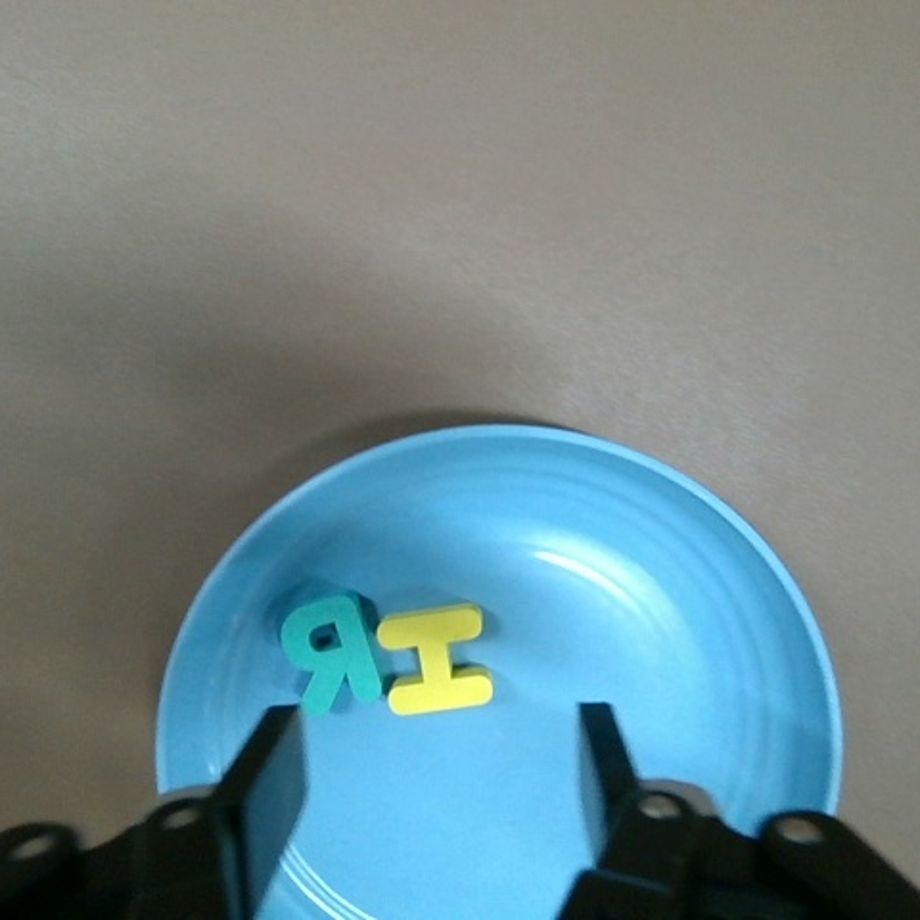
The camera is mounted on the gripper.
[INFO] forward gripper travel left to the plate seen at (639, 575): 0.062 m
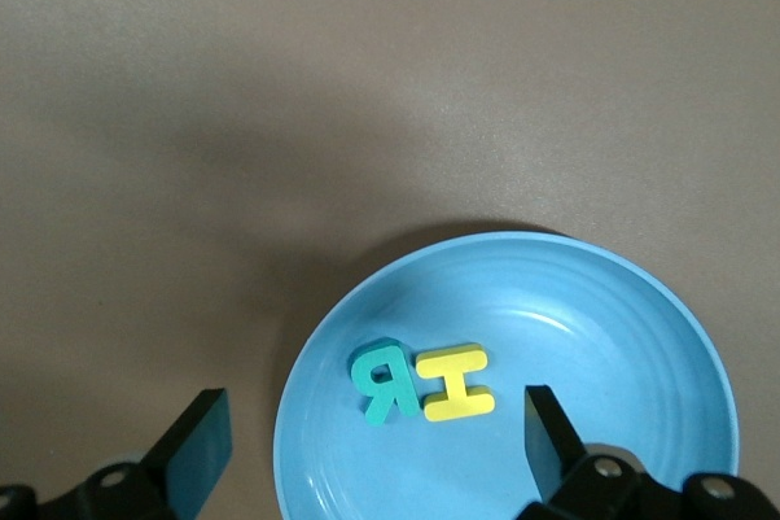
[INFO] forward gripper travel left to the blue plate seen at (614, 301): 0.054 m
